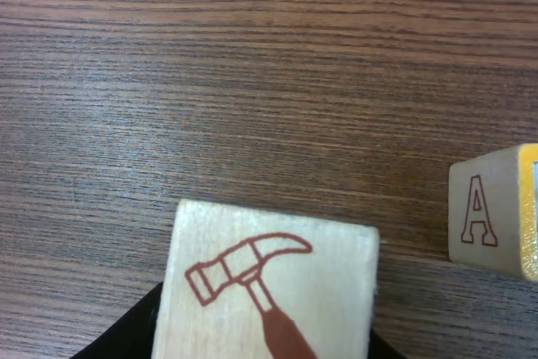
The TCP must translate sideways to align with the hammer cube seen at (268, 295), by 0.6 cm to the right.
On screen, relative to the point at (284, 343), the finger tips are higher.
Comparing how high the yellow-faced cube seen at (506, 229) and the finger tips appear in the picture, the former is higher.
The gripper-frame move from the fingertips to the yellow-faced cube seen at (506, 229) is 6.1 cm to the right, 3.0 cm up and 1.0 cm back.
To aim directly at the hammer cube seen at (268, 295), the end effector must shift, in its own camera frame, up.
